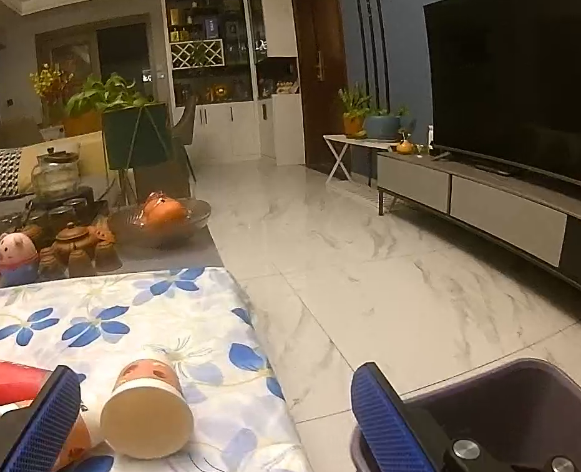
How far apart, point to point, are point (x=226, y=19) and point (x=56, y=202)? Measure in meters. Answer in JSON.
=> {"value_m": 4.517}
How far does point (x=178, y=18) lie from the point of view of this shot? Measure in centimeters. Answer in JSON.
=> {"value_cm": 425.6}
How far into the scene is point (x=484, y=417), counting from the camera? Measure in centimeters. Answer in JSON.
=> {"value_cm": 30.2}
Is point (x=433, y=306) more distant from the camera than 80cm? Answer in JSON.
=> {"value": true}
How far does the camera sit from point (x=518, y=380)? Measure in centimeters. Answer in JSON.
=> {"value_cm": 30.4}
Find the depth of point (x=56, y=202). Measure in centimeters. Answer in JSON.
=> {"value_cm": 82.5}
